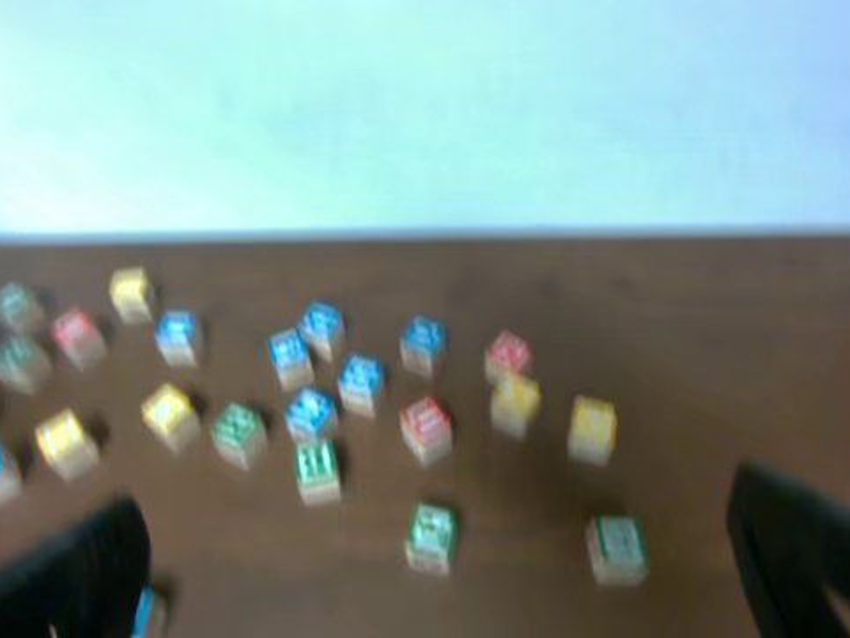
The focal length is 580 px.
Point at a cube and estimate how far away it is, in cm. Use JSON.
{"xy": [618, 550], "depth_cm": 38.6}
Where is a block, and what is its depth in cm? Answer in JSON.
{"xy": [169, 413], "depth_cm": 46.6}
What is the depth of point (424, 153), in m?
0.565
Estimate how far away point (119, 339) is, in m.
0.558
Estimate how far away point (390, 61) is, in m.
0.496
